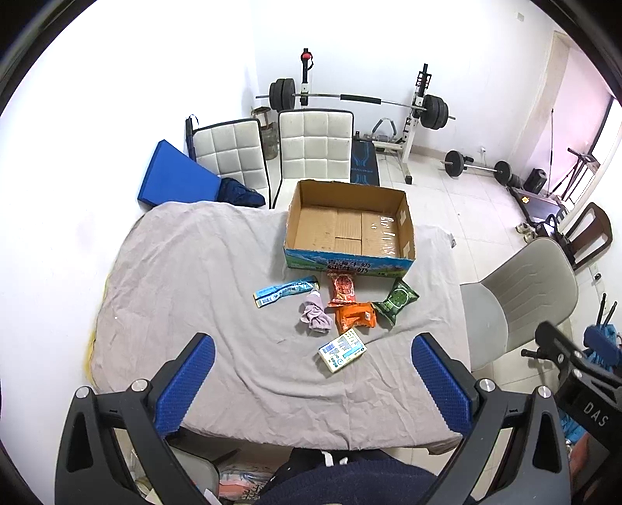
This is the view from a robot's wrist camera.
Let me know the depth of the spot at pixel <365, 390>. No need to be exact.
approx. 20 inches
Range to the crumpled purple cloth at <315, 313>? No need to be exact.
approx. 24 inches
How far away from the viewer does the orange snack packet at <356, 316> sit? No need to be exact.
approx. 23 inches
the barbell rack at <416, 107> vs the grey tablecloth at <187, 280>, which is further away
the barbell rack
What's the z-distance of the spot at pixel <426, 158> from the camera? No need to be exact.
approx. 86 inches
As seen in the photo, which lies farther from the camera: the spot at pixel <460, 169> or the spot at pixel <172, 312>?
the spot at pixel <460, 169>
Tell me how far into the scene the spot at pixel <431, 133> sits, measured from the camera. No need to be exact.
approx. 76 inches
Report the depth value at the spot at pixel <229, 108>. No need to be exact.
approx. 54 inches
